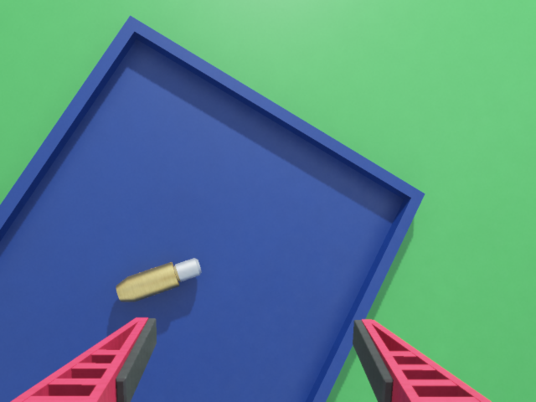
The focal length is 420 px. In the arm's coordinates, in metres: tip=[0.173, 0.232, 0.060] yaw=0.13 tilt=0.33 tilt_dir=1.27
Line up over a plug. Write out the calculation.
Plug: at (157, 280)
Spot straight below the gripper: (225, 292)
Gap right in the picture ≈ -0.038 m
Gap up in the picture ≈ 0.008 m
Picture right, in the arm's axes = (cos(yaw), sin(yaw)) = (cos(0.13), sin(0.13)) = (0.992, 0.130)
Picture up, in the arm's axes = (-sin(yaw), cos(yaw)) = (-0.130, 0.992)
Move = gap right × picture right + gap up × picture up = -0.038 × (0.992, 0.130) + 0.008 × (-0.130, 0.992) = (-0.039, 0.003) m
Target = tip + move = (0.173, 0.232) + (-0.039, 0.003) = (0.134, 0.235) m
Distance to move = √((-0.039)² + 0.003²) = 0.039 m
Lined up before moving (within 0.02 m)? 0.039 ≥ 0.02, so no
